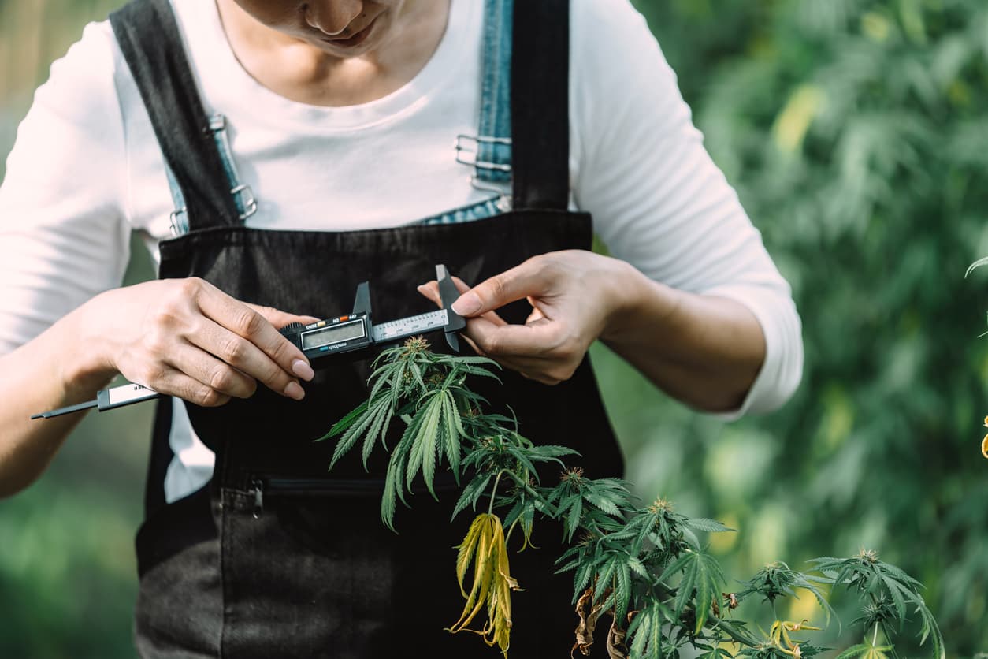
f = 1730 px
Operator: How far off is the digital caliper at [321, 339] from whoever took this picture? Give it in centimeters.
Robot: Looks like 109.0 centimeters.
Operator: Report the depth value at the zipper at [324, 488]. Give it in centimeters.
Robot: Its depth is about 115.6 centimeters.
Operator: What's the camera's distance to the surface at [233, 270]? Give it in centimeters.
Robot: Its depth is about 117.7 centimeters.
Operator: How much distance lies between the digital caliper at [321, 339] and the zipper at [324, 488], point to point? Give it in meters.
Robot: roughly 0.120 meters
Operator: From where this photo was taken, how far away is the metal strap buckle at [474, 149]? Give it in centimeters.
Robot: I'd estimate 121.1 centimeters.
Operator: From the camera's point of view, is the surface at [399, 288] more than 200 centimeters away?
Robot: nope
